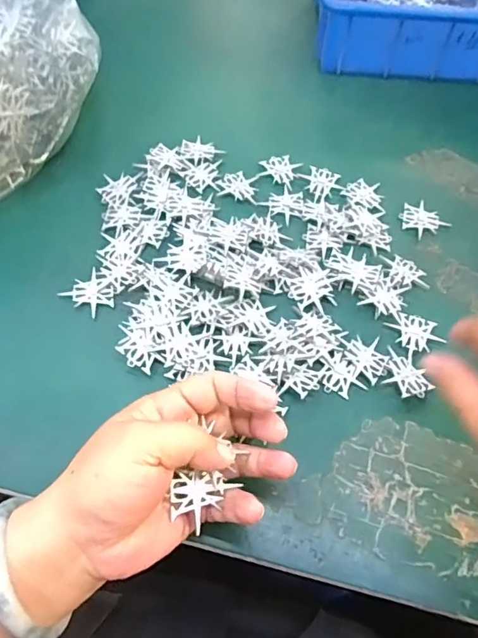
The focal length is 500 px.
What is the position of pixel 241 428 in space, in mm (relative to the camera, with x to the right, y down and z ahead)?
(2, 62, 286)

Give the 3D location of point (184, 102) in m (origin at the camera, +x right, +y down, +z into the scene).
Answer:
(-0.051, -0.203, 0.472)

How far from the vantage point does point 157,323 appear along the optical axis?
344 mm

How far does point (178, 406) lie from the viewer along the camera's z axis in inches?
10.59

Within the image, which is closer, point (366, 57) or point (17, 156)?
point (17, 156)

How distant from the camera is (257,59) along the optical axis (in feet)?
1.707

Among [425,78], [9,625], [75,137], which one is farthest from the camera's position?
[425,78]

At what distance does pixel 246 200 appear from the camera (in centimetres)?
41.5

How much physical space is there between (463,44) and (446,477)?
1.293 ft

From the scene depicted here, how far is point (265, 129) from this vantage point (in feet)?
1.517

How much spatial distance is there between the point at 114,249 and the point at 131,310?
5.6 cm

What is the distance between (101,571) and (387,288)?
0.260m

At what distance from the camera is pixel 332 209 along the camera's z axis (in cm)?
41.1

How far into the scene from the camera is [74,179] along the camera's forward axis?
42.3 cm

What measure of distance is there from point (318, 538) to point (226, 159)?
0.308 m

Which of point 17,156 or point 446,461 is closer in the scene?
point 446,461

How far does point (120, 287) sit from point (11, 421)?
116 mm

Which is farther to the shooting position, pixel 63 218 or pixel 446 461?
pixel 63 218

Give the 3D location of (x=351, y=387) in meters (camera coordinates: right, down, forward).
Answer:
(0.076, 0.046, 0.340)

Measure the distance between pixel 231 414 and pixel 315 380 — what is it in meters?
0.074

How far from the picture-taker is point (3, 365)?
0.339 metres

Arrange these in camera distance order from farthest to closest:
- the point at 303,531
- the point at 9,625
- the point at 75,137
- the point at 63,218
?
the point at 75,137 > the point at 63,218 > the point at 303,531 > the point at 9,625

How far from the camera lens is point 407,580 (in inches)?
11.30
